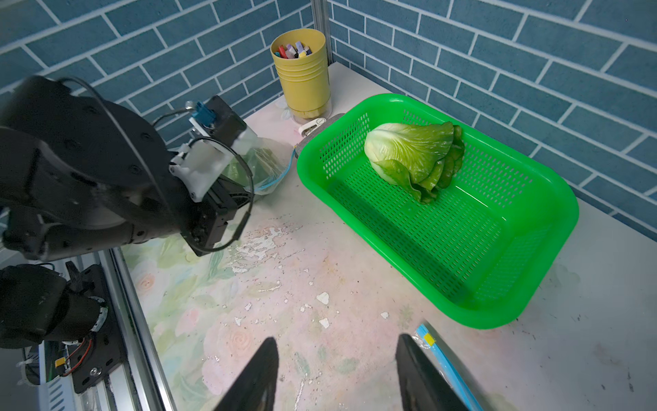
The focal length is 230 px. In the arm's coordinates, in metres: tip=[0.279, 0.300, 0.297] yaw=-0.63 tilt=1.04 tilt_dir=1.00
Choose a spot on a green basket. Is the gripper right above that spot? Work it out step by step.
Green basket: at (475, 246)
Going straight down, the gripper lands at: (350, 365)
Gap right in the image ≈ 0.220 m
Gap up in the image ≈ 0.164 m
Image right, in the arm's axes = (cos(yaw), sin(yaw)) = (cos(-0.63), sin(-0.63)) = (0.808, -0.589)
Image up, in the arm's axes = (-sin(yaw), cos(yaw)) = (0.589, 0.808)
Move = gap right × image right + gap up × image up = 0.220 × (0.808, -0.589) + 0.164 × (0.589, 0.808) = (0.274, 0.003) m
New position = tip + move = (0.279, 0.300) + (0.274, 0.003) = (0.553, 0.303) m
Length of the move = √(0.274² + 0.003²) = 0.274 m
Lined up (within 0.02 m)? 0.274 ≥ 0.02, so no
